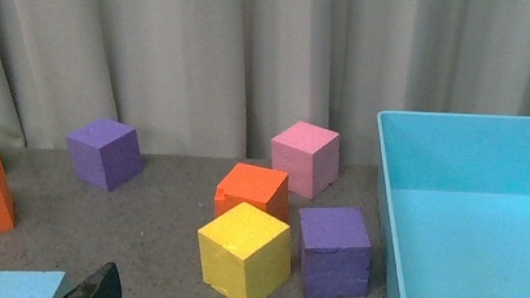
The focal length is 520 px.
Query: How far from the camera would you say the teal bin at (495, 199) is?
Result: Approximately 618 millimetres.
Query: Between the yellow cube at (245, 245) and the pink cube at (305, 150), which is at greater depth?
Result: The pink cube.
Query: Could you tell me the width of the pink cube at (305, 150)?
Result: Approximately 80 millimetres.
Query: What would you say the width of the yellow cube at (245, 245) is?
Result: Approximately 91 millimetres.
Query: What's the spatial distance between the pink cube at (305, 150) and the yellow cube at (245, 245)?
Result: Approximately 183 millimetres.
